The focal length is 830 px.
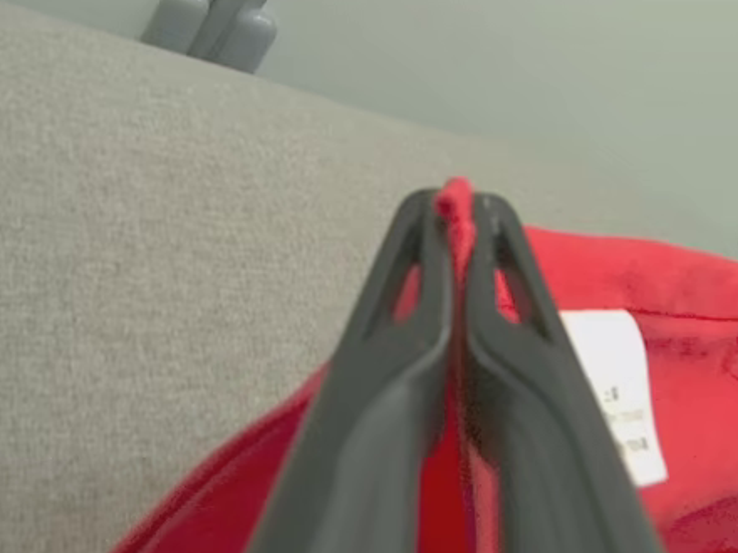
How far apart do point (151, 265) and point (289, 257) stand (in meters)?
0.060

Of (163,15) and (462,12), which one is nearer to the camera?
(163,15)

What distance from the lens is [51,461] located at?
21.7cm

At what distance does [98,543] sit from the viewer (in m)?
0.212

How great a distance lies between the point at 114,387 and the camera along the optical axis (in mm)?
240

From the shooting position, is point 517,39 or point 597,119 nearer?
point 517,39

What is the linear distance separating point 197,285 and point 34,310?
0.056 m

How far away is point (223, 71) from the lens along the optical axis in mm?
406

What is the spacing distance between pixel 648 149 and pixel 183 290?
0.820 meters

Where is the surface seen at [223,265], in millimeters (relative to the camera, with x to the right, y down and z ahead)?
(-50, -4, 295)

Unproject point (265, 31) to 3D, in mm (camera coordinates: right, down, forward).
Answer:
(-87, -209, 686)

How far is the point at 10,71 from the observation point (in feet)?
1.007

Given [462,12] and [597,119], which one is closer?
[462,12]

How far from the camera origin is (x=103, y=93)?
0.328 metres

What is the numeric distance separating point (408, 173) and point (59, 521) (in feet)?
0.840

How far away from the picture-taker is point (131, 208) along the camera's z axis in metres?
0.290

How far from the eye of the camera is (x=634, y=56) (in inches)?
33.14

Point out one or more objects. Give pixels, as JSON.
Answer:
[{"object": "pinched red cloth", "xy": [453, 210]}]
